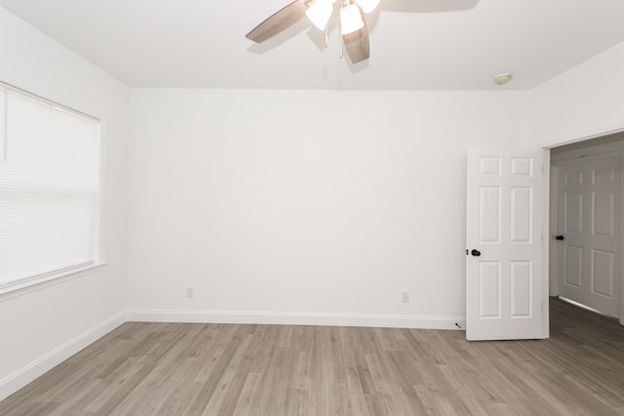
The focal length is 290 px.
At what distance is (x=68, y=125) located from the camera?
2613 mm

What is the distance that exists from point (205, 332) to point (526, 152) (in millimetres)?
3972

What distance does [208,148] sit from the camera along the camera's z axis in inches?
134

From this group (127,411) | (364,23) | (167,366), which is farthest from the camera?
(167,366)

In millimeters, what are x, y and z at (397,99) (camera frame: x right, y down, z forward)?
(1000, -1268, 3367)

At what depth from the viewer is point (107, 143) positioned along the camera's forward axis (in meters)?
3.07

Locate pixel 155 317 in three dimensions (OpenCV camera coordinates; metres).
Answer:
(-1.84, 1.29, 3.38)

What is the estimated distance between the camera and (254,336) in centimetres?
305

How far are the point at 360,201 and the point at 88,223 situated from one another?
2868 mm

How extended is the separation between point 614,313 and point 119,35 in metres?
6.29

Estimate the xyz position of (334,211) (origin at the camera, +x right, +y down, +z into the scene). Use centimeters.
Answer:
(27, 5, 339)

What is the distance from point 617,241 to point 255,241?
470 centimetres

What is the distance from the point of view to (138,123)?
3412 mm

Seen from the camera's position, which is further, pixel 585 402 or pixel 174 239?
pixel 174 239

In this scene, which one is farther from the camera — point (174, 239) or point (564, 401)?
point (174, 239)

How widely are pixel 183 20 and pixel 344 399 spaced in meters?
3.02

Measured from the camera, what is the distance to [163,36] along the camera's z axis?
92.1 inches

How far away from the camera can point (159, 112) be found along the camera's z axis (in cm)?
340

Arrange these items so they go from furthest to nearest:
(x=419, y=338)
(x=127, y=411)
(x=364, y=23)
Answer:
(x=419, y=338)
(x=127, y=411)
(x=364, y=23)

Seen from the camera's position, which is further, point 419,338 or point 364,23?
point 419,338

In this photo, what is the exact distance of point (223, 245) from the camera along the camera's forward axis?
341 cm

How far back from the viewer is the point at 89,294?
285 cm

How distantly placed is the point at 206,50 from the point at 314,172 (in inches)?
63.7
